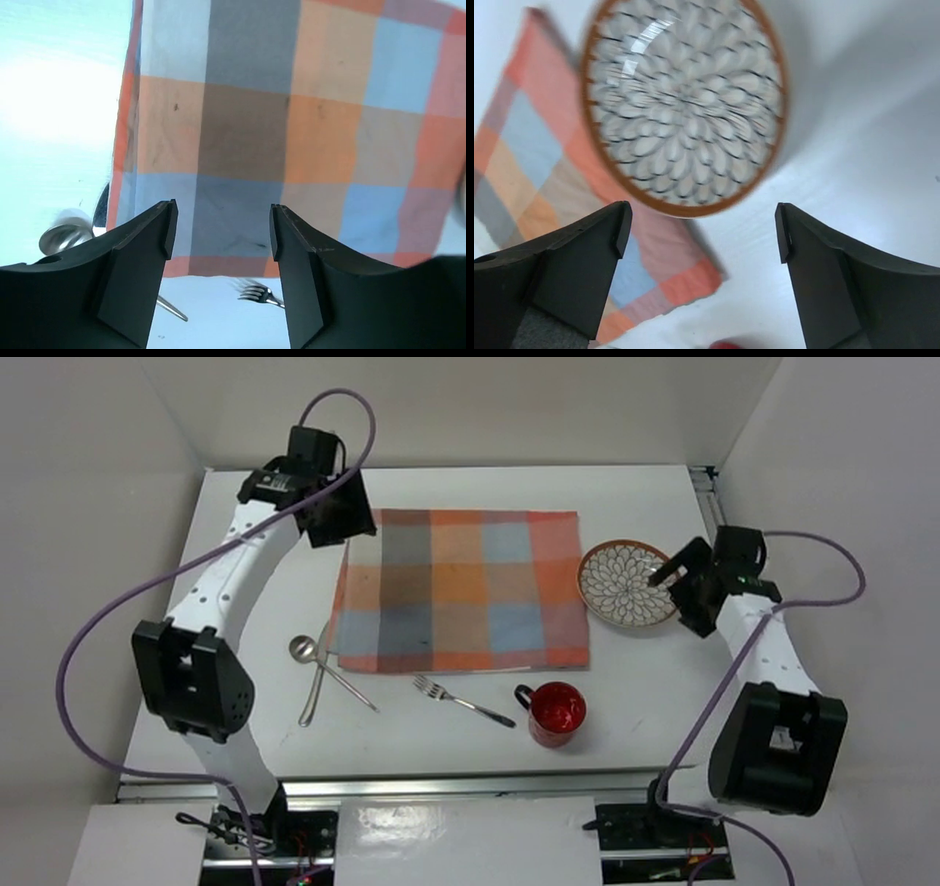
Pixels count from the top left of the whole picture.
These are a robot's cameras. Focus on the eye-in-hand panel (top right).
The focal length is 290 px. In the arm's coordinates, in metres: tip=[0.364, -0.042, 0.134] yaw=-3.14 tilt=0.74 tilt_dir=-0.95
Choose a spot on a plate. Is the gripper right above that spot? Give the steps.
Plate: pixel (685, 102)
Where the gripper would land: (760, 168)
Gap right in the image ≈ -0.084 m
Gap up in the image ≈ 0.047 m
Image right, in the arm's axes = (cos(yaw), sin(yaw)) = (cos(-3.14), sin(-3.14)) = (-1.000, -0.002)
Image up, in the arm's axes = (-sin(yaw), cos(yaw)) = (0.002, -1.000)
Move = gap right × image right + gap up × image up = -0.084 × (-1.000, -0.002) + 0.047 × (0.002, -1.000) = (0.084, -0.047) m
New position = tip + move = (0.364, -0.042) + (0.084, -0.047) = (0.448, -0.089) m
Length of the move = √(0.084² + (-0.047)²) = 0.096 m
Lined up (within 0.02 m)? 0.096 ≥ 0.02, so no
